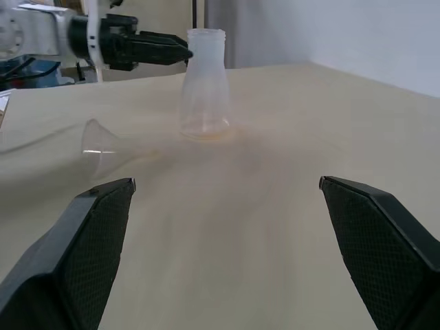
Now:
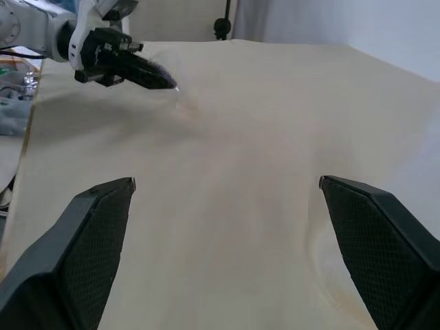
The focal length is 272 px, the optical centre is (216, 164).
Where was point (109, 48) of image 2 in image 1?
moved
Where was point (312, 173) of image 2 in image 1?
[294, 193]
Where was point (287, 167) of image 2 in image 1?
[268, 190]
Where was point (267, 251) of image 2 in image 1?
[253, 279]
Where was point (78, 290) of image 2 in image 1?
on the gripper
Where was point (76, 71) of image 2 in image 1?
moved
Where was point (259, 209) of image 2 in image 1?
[242, 235]
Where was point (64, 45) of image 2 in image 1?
moved
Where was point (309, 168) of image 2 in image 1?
[290, 188]
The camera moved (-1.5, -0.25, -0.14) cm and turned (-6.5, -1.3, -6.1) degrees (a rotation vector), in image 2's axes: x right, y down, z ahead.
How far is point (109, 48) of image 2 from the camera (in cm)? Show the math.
In image 1: it moved, so can't triangulate
Depth by eye ≈ 29.2 cm
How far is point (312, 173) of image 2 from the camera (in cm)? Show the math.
In image 1: (294, 193)
Lens distortion: small
Without the rotation = (294, 193) rotated by (6.5, 1.3, 6.1) degrees = (298, 171)
Disparity in x = 298 - 312 = -14 px
Pixels from centre = 298 - 216 = 82 px
Depth = (focal length * move right - pixels from centre * move ahead) / disparity = (272 * (-1.5) - 82 * (-0.14)) / (-14) = (-408 - (-11.48)) / (-14) = -396.52 / (-14) = 28.3 cm
